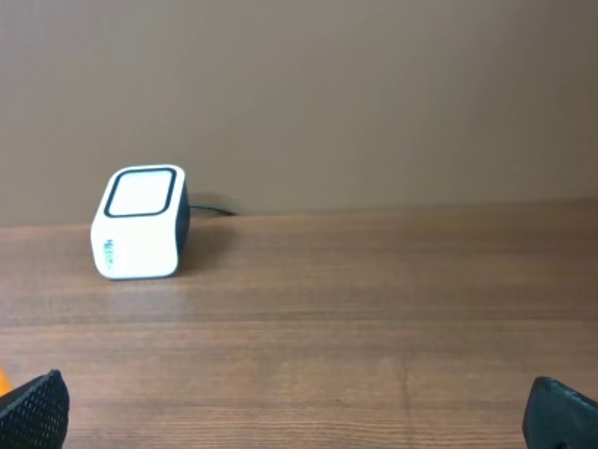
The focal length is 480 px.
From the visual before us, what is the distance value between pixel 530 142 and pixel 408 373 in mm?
391

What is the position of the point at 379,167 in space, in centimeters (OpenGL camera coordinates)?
(10.5, 7.4, -62.2)

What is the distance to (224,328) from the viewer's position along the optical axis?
425mm

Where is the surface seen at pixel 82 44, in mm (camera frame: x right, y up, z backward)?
(-256, 213, -558)

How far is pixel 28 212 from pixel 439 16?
0.591 metres

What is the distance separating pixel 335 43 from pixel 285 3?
0.072 m

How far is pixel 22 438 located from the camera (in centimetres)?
8.0

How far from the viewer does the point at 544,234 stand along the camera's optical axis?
55.2 centimetres

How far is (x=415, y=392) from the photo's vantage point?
0.341 metres

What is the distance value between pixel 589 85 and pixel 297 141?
363mm

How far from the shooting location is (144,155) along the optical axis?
61.8 centimetres

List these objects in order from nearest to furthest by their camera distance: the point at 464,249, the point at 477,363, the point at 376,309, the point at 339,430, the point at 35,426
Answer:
the point at 35,426, the point at 339,430, the point at 477,363, the point at 376,309, the point at 464,249

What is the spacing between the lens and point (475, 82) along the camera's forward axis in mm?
573

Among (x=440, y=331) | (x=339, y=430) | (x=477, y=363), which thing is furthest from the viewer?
(x=440, y=331)

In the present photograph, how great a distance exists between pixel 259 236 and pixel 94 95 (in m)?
0.268

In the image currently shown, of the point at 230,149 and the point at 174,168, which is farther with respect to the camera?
the point at 230,149

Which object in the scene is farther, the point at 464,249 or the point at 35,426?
the point at 464,249

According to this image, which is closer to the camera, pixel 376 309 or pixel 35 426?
pixel 35 426

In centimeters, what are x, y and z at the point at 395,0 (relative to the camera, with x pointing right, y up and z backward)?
(10.9, 25.3, -53.5)

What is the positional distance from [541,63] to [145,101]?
482 mm

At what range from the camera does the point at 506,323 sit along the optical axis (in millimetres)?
407

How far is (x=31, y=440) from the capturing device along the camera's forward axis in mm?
82

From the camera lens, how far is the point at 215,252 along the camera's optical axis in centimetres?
55.4
